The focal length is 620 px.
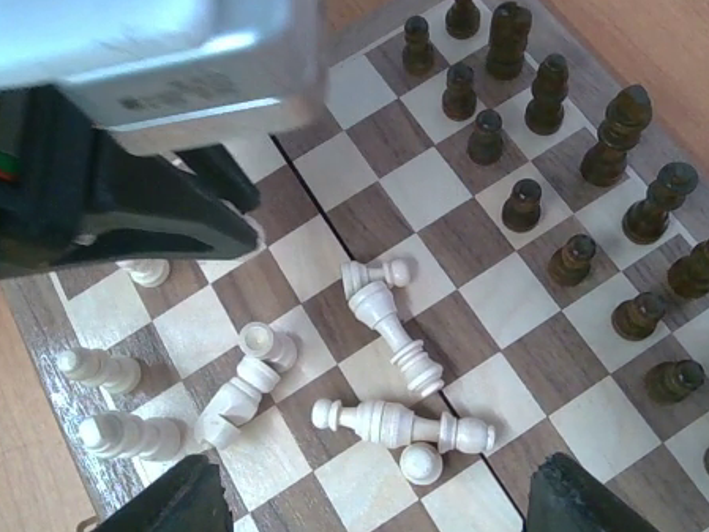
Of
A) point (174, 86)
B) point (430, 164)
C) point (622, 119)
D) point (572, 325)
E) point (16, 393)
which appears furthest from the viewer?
point (16, 393)

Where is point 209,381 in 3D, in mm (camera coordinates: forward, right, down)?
(259, -61, 48)

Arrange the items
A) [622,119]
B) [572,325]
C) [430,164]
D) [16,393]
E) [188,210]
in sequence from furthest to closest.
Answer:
[16,393], [430,164], [572,325], [622,119], [188,210]

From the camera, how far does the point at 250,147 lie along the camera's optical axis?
0.954ft

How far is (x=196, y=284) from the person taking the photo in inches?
10.78

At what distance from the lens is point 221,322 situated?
0.27m

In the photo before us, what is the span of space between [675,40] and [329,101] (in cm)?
17.7

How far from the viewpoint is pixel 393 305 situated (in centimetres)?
24.5

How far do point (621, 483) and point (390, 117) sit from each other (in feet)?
0.59

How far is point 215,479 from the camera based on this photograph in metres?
0.09

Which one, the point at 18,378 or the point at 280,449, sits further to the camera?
the point at 18,378

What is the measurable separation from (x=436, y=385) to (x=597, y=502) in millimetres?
160

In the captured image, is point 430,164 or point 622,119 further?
point 430,164

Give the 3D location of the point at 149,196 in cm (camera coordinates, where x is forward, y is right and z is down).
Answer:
(14.9, -4.9, -1.7)

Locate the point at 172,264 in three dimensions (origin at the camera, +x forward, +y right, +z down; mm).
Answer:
(279, -81, -1)

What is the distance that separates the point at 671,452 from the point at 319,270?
15.4 cm

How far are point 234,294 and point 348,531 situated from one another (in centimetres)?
10.7

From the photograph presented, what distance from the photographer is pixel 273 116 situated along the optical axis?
10.7 centimetres

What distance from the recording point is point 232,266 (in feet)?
0.90

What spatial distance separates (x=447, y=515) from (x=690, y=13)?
0.27 m

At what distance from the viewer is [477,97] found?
0.28 meters

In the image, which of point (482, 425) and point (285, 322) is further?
point (285, 322)

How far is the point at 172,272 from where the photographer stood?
0.28 m
